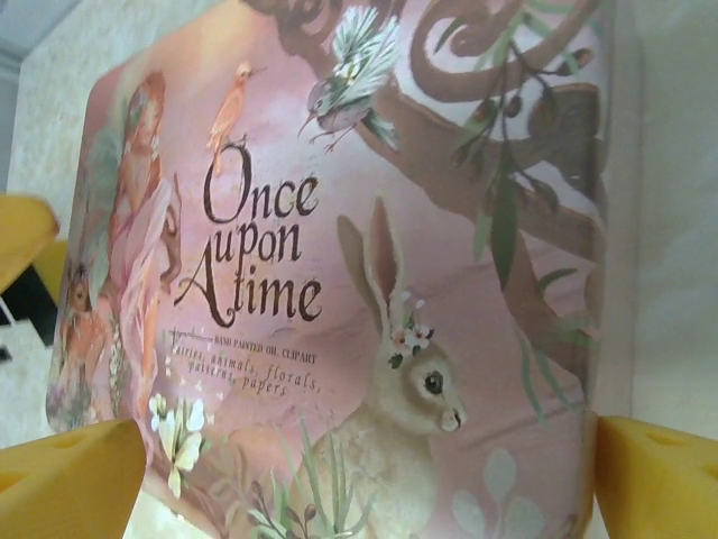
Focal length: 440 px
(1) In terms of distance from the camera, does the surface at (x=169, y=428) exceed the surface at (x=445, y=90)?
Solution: yes
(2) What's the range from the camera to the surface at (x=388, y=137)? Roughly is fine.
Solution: about 0.10 m
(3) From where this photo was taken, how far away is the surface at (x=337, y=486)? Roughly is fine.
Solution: about 0.10 m
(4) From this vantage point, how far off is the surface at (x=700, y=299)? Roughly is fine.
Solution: about 0.13 m
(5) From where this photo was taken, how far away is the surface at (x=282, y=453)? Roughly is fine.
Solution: about 0.11 m
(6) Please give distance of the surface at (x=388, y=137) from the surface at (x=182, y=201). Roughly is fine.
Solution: about 0.09 m
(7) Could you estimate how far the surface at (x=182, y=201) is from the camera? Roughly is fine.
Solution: about 0.15 m
